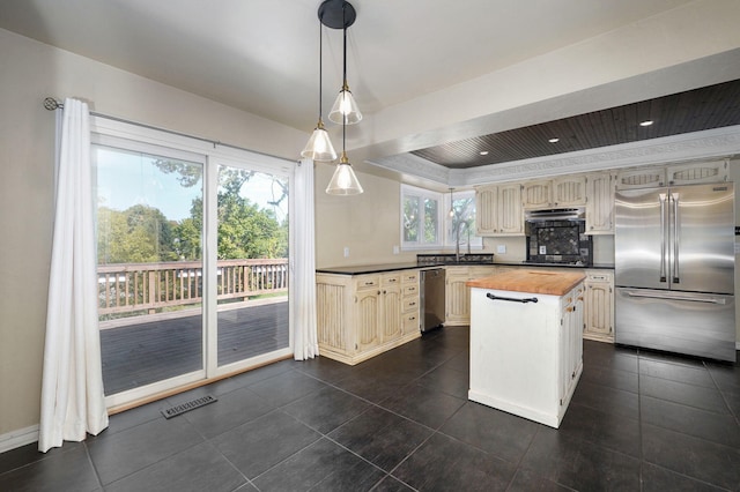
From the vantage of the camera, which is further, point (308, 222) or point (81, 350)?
point (308, 222)

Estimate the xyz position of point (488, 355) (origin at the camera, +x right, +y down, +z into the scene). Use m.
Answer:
(0.91, 0.84, 2.46)

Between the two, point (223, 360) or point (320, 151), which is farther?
point (223, 360)

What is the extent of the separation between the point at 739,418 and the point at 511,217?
318 centimetres

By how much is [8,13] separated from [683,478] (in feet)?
14.6

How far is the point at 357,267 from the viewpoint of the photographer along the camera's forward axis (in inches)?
159

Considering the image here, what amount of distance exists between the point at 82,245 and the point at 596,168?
18.1 ft

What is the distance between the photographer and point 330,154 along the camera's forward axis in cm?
193

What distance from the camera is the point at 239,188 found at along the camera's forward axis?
10.4ft

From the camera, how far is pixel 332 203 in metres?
3.94

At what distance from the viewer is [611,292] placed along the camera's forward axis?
13.0ft

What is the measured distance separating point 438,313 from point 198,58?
3953mm

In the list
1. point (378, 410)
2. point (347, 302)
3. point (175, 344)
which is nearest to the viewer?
point (378, 410)

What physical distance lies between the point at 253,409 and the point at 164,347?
104 cm

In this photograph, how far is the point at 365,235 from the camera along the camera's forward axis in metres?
4.44

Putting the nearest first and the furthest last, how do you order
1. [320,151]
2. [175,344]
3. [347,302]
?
[320,151], [175,344], [347,302]

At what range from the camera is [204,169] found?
2.93 meters

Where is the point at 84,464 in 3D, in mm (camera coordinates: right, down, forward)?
(-1623, 1248, 1815)

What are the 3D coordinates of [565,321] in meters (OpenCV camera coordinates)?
(1.42, 0.55, 2.31)

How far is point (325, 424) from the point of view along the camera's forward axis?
2191 millimetres

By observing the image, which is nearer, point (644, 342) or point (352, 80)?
point (352, 80)

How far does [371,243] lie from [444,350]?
1727mm

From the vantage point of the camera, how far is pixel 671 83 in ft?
6.64
